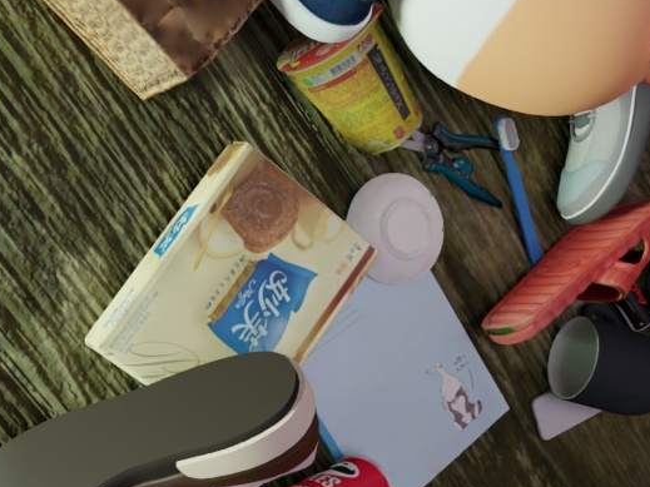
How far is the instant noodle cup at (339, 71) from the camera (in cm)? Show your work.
Edge pixels: (324, 42), (375, 155)
Actual size ≈ 10.9 cm
Size in the image = √((375 - 324)² + (155 - 42)²) = 124 px
Focal length ≈ 1150 px
Depth = focal length · actual size / size in the image = 1150 · 10.9 / 124 = 101.1 cm
